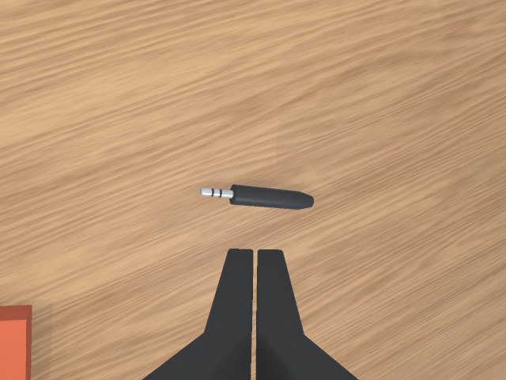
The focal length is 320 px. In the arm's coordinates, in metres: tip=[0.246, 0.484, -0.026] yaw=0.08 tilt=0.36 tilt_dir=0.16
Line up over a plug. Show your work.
Plug: at (262, 197)
Going straight down, the gripper lands at: (200, 178)
Gap right in the picture ≈ 0.025 m
Gap up in the picture ≈ -0.009 m
Picture right, in the arm's axes = (cos(yaw), sin(yaw)) = (cos(0.08), sin(0.08)) = (0.997, 0.080)
Picture up, in the arm's axes = (-sin(yaw), cos(yaw)) = (-0.080, 0.997)
Move = gap right × picture right + gap up × picture up = 0.025 × (0.997, 0.080) + (-0.009) × (-0.080, 0.997) = (0.026, -0.007) m
Target = tip + move = (0.246, 0.484) + (0.026, -0.007) = (0.272, 0.477) m
Distance to move = √(0.026² + (-0.007)²) = 0.027 m
Lined up before the move (within 0.02 m)? 0.027 ≥ 0.02, so no
